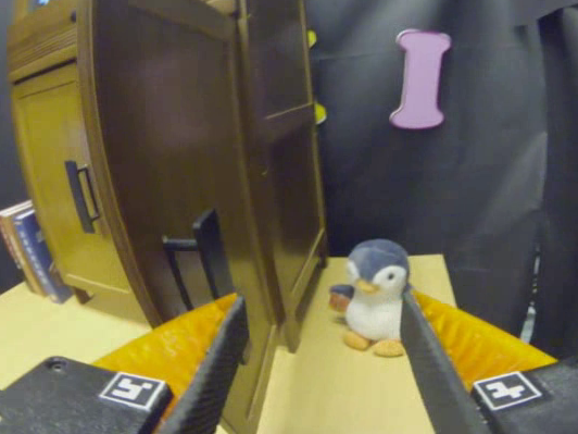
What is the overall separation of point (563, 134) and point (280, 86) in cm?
64.1

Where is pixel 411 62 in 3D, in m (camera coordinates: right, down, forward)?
(0.319, -0.452, 0.781)

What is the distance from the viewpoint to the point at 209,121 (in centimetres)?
30.9

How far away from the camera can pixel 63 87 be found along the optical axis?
0.464m

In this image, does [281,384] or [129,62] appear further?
[281,384]

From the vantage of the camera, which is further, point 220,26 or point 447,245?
point 447,245

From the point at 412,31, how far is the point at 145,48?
2.664ft

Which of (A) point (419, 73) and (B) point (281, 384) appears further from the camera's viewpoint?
(A) point (419, 73)

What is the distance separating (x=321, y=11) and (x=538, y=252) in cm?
100.3

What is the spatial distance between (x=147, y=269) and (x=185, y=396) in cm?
13.6

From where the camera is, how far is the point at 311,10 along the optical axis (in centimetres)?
77.6

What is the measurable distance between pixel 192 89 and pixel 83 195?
14.58 inches

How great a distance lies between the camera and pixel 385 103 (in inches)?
33.60

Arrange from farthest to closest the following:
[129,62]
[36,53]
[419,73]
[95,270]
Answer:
[419,73]
[95,270]
[36,53]
[129,62]

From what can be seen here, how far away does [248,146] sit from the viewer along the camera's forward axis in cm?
41.8

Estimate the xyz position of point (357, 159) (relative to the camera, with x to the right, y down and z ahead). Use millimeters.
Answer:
(193, -181, 941)

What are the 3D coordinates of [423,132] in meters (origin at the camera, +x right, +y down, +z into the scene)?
(0.366, -0.256, 0.867)

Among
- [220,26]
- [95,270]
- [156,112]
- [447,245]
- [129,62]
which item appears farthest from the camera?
[447,245]

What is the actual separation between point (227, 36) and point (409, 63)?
632 mm

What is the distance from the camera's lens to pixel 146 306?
0.675 ft

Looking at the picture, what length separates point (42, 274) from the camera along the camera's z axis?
2.340 ft

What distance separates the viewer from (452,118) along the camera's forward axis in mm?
831

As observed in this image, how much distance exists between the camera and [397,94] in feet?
2.736
